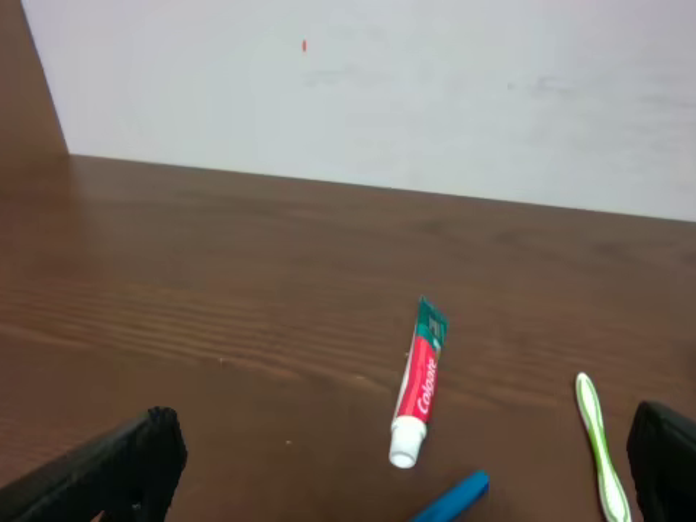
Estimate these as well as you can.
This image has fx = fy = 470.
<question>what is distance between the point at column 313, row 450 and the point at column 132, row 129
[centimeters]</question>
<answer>55.2cm</answer>
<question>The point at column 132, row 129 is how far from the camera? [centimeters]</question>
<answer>66.8cm</answer>
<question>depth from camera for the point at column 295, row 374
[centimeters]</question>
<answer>33.9cm</answer>
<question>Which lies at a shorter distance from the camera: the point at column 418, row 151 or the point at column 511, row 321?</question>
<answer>The point at column 511, row 321</answer>
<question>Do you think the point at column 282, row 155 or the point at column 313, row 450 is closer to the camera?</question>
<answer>The point at column 313, row 450</answer>
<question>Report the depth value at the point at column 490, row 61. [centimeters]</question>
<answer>51.2cm</answer>
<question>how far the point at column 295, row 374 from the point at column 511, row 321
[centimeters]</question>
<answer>18.4cm</answer>
